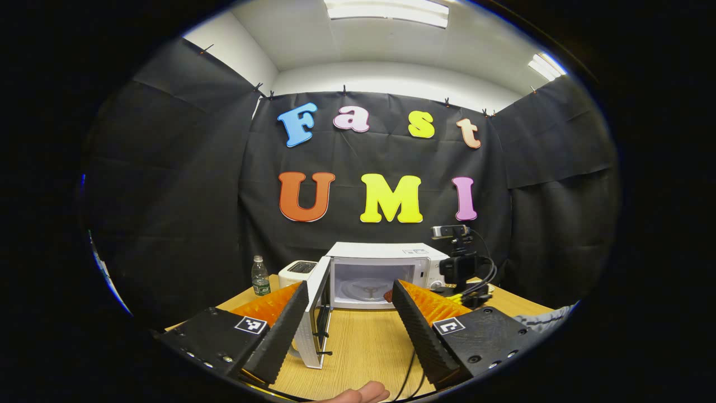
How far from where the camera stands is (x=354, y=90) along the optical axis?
1008 mm

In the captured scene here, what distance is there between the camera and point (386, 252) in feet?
1.891

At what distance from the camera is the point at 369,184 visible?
929mm

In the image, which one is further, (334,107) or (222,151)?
(334,107)

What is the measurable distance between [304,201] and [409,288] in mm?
833

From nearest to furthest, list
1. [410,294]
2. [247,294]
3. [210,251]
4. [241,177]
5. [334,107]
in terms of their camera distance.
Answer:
[410,294], [247,294], [210,251], [241,177], [334,107]

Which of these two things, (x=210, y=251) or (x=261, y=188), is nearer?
(x=210, y=251)

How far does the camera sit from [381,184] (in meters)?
0.929

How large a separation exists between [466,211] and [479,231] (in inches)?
6.85

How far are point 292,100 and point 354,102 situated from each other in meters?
0.414

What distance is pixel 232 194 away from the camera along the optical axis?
791 mm

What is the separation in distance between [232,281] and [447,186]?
1353 millimetres

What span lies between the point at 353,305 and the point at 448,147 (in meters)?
1.076

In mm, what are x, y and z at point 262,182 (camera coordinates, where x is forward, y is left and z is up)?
(879, 508, 137)

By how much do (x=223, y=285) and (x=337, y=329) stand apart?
709 mm

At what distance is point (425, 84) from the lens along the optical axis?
1.063 m

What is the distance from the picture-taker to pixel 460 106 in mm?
1027

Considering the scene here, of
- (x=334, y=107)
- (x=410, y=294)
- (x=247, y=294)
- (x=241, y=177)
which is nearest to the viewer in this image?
(x=410, y=294)

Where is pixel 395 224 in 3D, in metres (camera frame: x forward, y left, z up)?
(0.893, -0.206, -0.115)

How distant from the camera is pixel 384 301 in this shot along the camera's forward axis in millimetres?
488

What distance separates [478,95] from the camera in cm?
105.7

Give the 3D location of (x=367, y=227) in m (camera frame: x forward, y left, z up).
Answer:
(0.891, -0.065, -0.130)

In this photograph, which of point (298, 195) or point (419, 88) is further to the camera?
point (419, 88)
